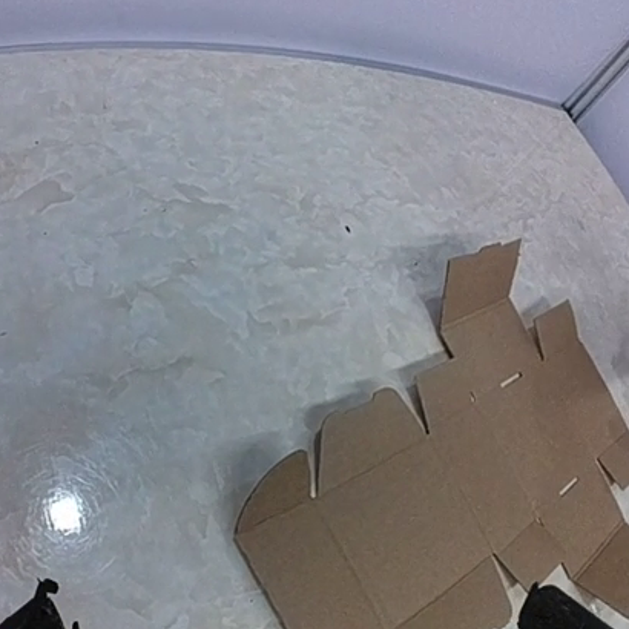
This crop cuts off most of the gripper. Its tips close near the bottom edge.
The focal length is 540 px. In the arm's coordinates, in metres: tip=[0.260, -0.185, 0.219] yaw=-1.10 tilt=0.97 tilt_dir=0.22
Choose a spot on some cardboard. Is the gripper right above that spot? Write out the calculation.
Cardboard: at (474, 485)
Where the gripper would land: (162, 617)
Offset right in the picture ≈ 0.220 m
Offset up in the picture ≈ 0.088 m
Picture right, in the arm's axes = (cos(yaw), sin(yaw)) = (cos(-1.10), sin(-1.10)) = (0.454, -0.891)
Picture up, in the arm's axes = (-sin(yaw), cos(yaw)) = (0.891, 0.454)
Move = offset right × picture right + offset up × picture up = 0.220 × (0.454, -0.891) + 0.088 × (0.891, 0.454) = (0.178, -0.156) m
Goal = tip + move = (0.260, -0.185) + (0.178, -0.156) = (0.438, -0.341) m
Length of the move = √(0.178² + (-0.156)²) = 0.237 m
Lined up (within 0.02 m)? 0.237 ≥ 0.02, so no
